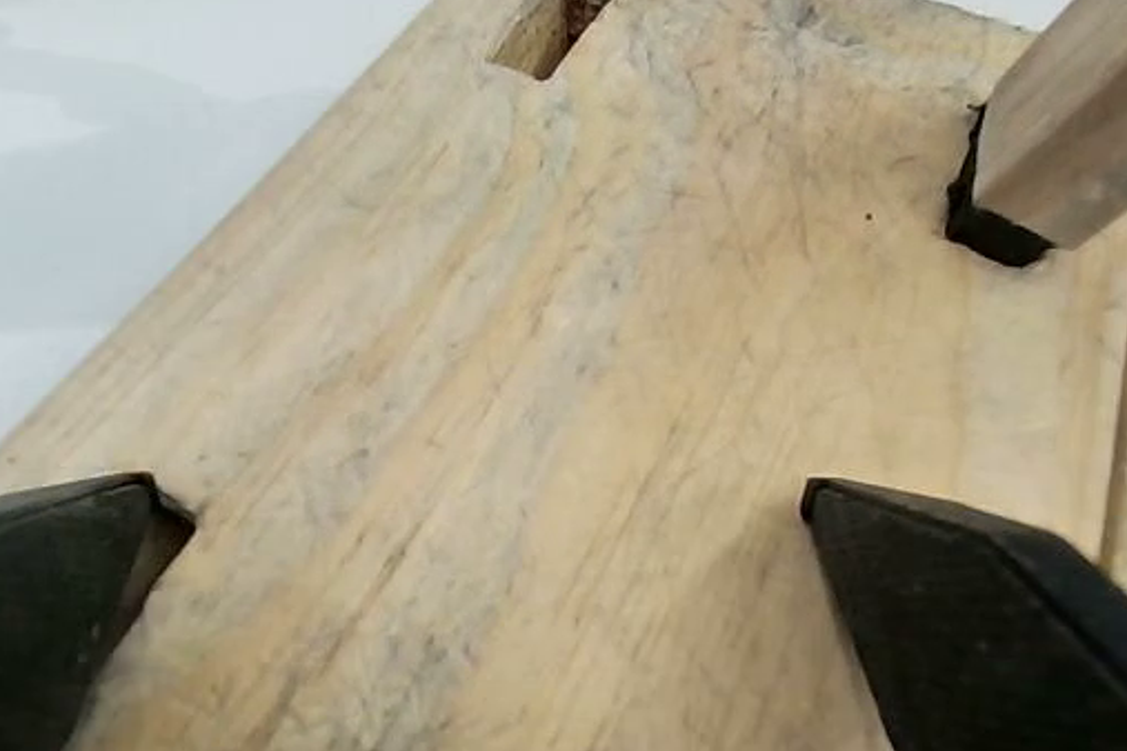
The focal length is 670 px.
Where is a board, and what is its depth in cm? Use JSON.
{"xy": [490, 667], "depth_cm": 8.0}
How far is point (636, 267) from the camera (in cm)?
10.5
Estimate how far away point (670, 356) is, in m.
0.101
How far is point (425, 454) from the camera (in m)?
0.092
